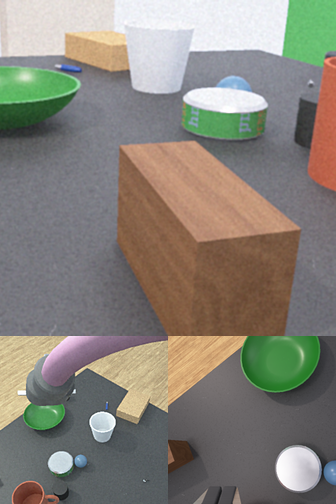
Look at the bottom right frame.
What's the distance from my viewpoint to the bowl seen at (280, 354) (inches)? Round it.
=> About 17 in.
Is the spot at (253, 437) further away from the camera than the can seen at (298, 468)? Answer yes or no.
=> Yes.
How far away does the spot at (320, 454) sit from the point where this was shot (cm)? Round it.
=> About 37 cm.
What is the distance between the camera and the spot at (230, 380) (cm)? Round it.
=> About 45 cm.
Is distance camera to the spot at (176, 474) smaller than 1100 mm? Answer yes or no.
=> Yes.
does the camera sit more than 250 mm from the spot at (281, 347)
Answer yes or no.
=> Yes.
